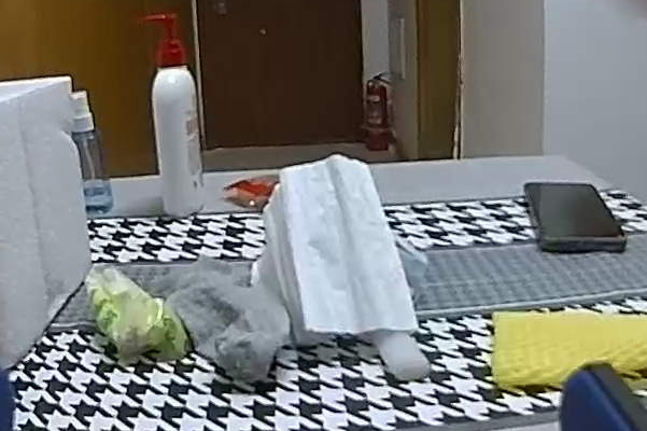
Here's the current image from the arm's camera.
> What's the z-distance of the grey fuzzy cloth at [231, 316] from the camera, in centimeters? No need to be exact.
41
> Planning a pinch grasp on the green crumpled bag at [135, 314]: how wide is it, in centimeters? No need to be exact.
5
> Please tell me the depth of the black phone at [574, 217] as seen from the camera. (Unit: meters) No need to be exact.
0.56
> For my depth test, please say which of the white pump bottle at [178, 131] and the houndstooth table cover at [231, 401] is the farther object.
white pump bottle
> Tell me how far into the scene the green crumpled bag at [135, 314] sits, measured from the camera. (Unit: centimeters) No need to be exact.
39
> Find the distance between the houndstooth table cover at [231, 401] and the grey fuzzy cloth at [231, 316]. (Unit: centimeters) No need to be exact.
7
